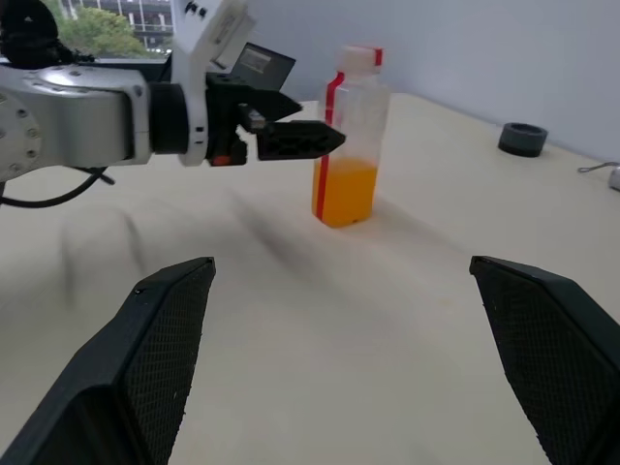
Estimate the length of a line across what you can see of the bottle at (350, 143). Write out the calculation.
True span: about 15.7 cm
Opposite edges: (337, 227), (365, 48)
Span in the image = sqrt((365 - 337)^2 + (227 - 48)^2) = 181 px
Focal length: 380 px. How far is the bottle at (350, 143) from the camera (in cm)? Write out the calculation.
Depth = focal length * true span / span in the image = 380 * 15.7 / 181 = 33.0 cm
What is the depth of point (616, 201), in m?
0.460
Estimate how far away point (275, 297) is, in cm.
28.3
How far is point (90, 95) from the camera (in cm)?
22.5
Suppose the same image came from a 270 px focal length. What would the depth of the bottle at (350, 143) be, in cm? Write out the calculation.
Depth = focal length * true span / span in the image = 270 * 15.7 / 181 = 23.4 cm
